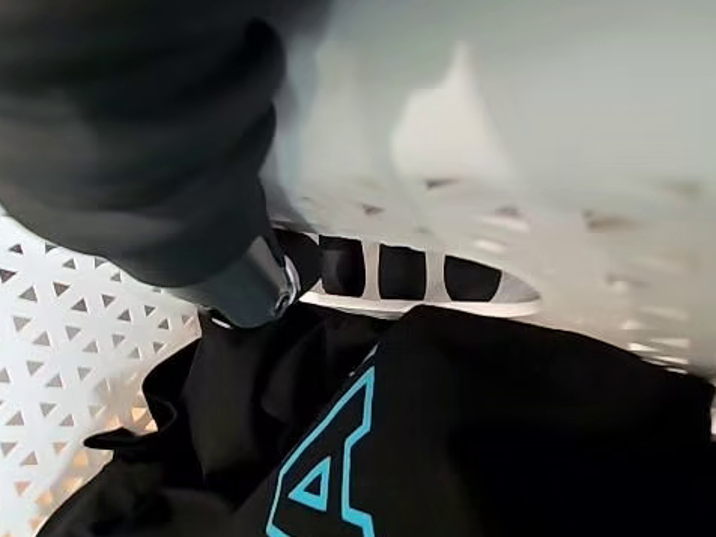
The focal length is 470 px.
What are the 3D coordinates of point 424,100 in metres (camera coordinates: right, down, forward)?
(0.009, -0.022, 0.061)

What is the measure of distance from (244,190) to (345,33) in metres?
0.029

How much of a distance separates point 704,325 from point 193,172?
80mm

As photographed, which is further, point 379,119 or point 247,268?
point 247,268

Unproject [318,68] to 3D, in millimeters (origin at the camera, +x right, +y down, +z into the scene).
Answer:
(-6, -28, 67)

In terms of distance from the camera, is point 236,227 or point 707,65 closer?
point 707,65

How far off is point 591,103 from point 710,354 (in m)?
0.055

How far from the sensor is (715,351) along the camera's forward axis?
0.079m

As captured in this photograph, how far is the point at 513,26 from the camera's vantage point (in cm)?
5.0

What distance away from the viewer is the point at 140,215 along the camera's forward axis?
0.228 ft

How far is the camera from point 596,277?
72 millimetres

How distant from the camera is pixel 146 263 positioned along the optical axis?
0.264 ft

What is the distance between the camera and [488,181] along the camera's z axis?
64 mm

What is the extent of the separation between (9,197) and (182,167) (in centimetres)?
2.6

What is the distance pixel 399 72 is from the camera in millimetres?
61

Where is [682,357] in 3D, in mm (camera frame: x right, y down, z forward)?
(58, 16, 84)

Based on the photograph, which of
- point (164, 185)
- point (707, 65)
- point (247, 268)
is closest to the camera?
point (707, 65)

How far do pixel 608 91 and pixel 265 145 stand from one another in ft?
0.160

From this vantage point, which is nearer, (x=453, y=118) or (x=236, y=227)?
(x=453, y=118)

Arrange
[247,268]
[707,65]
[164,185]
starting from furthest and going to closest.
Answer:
1. [247,268]
2. [164,185]
3. [707,65]

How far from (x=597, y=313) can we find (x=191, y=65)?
7.3cm

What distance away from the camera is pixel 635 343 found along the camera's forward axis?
3.39 inches

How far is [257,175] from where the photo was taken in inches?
3.21
